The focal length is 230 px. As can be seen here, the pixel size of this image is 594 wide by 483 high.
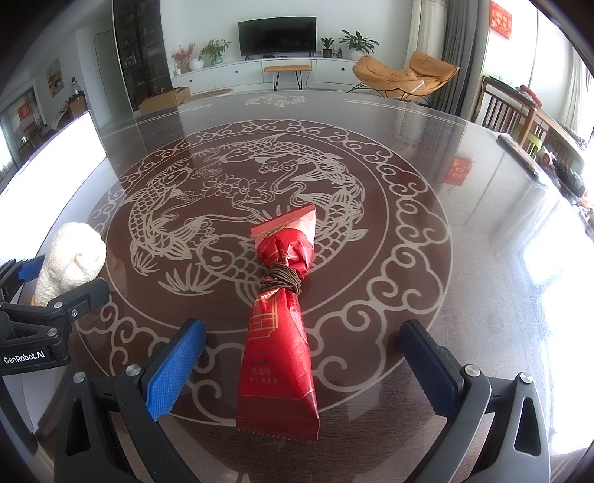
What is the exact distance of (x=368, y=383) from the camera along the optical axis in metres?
0.097

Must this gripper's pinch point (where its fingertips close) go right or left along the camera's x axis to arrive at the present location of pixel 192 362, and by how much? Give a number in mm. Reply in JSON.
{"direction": "left", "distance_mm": 53}

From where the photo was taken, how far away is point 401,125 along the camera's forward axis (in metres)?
0.287

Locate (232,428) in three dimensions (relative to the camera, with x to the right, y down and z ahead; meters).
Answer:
(-0.033, 0.084, 0.082)

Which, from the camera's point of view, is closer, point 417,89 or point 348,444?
point 348,444

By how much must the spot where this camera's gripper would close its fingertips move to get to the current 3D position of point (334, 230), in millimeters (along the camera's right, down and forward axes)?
(21, -53, 26)

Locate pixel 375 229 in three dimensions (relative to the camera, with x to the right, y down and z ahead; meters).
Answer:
(0.053, -0.018, 0.156)

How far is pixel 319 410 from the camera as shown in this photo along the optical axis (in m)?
0.090

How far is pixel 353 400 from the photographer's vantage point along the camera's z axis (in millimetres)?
92

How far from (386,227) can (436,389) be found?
117 millimetres

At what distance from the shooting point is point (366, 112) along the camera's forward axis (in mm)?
310

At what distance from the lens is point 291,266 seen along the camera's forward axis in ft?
0.379

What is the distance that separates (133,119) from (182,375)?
2.076 ft

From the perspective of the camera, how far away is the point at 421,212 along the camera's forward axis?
0.169 meters

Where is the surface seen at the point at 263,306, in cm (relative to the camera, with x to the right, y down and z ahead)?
(-1.6, 2.2, 9.3)

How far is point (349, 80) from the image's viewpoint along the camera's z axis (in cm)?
196.1

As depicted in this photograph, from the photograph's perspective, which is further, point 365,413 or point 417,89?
point 417,89

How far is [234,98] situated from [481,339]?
50.8 centimetres

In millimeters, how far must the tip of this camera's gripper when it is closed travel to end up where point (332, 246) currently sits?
49

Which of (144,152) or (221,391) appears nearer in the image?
(221,391)

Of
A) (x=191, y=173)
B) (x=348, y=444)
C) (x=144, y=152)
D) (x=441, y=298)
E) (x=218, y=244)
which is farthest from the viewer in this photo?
(x=144, y=152)

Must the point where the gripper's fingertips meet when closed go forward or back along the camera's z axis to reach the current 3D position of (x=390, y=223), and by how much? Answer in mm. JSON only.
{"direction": "forward", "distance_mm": 31}

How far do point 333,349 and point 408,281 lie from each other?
64 millimetres

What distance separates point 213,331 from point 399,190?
0.601 feet

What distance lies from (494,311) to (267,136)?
28.0cm

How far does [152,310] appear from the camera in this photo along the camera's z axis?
0.382 ft

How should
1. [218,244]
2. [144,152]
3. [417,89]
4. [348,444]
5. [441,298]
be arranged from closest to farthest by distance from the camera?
[348,444] < [441,298] < [218,244] < [144,152] < [417,89]
